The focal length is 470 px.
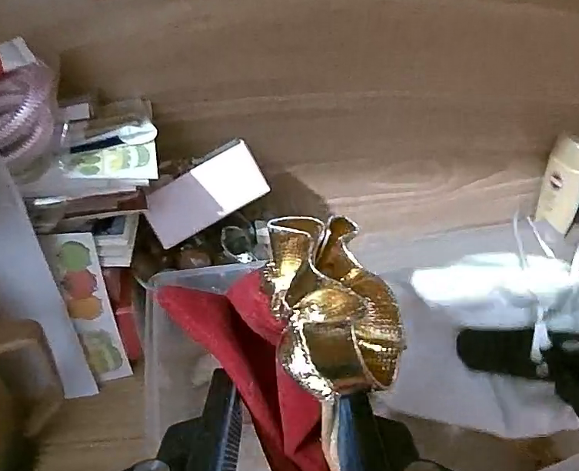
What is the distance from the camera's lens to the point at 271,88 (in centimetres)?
31.8

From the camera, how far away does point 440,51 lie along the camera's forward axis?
330 millimetres

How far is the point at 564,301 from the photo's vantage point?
149 mm

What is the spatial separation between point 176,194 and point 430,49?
0.707 feet

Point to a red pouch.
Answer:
[283,382]

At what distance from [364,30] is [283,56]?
62 mm

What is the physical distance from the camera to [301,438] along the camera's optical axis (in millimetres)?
103

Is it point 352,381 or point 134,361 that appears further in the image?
point 134,361

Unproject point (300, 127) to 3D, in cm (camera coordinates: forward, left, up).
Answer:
(33.9, -0.8, 7.9)

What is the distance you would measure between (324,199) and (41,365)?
9.58 inches

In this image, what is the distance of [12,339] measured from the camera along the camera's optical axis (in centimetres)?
18.4

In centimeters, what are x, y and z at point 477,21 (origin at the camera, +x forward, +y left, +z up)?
(32.2, -14.5, 16.8)

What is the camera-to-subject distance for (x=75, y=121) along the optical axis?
0.244m

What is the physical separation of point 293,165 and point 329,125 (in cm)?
4.0

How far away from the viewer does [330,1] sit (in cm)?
29.3

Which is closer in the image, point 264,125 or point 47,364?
point 47,364

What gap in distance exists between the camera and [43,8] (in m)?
0.247

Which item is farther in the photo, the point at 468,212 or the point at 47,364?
the point at 468,212
